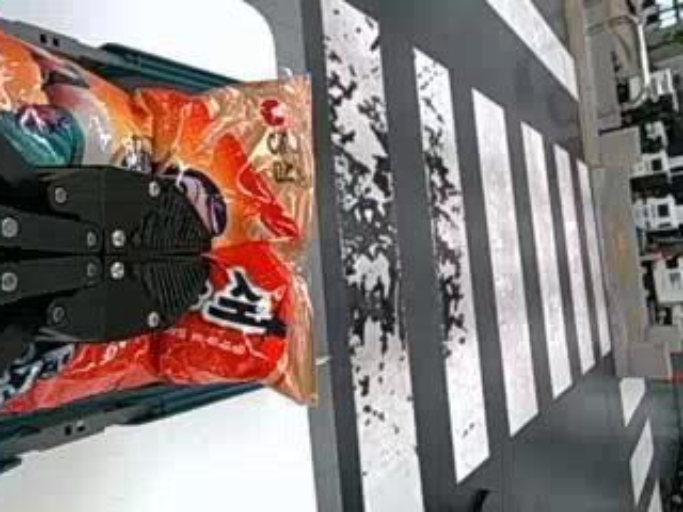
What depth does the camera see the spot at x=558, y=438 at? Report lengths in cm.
approximately 354.9 centimetres
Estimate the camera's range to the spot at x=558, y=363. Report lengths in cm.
approximately 372.7 centimetres
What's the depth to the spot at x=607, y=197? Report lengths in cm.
approximately 597.9 centimetres
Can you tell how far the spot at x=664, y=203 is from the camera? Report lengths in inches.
approximately 289.8 inches
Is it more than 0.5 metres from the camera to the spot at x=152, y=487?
nope
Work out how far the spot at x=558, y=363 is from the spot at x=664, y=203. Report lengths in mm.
approximately 5352 millimetres
